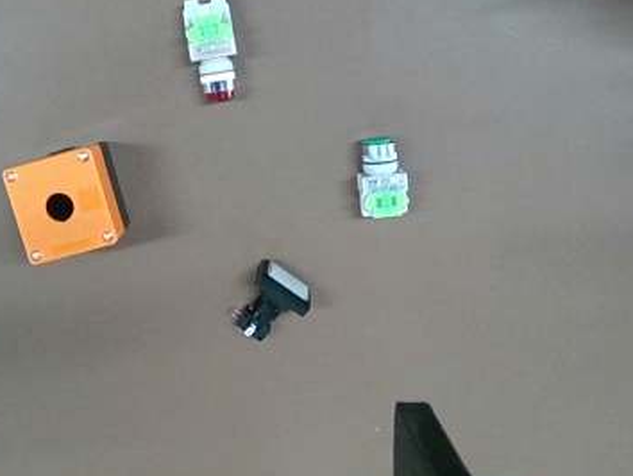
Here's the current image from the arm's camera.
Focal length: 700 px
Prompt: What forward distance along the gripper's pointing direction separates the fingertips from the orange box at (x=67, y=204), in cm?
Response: ~37.6 cm

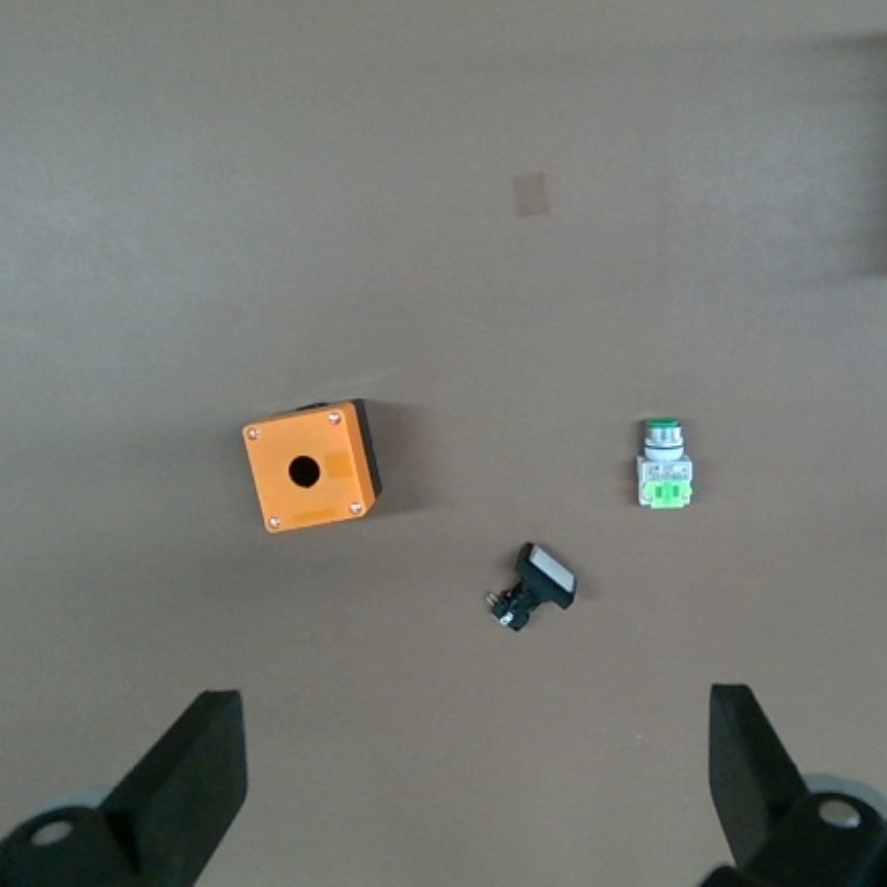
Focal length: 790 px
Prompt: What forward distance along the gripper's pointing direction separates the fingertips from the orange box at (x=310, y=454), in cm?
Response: ~37.3 cm

